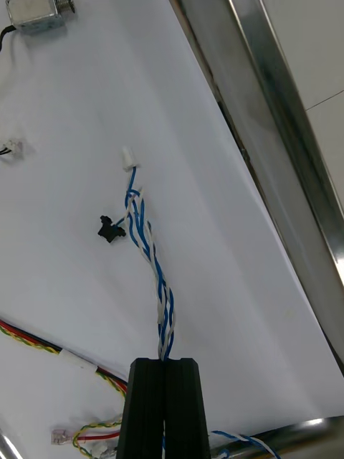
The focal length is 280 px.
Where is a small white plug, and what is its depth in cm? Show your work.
Pixel: (128, 160)
Edge pixels: (122, 148), (131, 168)
Size in pixels = √((131 - 122)² + (168 - 148)²) = 22 px
Real size ≈ 1.1 cm
Depth = focal length · real size / size in pixels = 280 · 1.1 / 22 = 14.0 cm
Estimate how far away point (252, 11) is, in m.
0.101
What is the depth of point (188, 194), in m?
0.145
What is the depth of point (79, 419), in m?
0.179
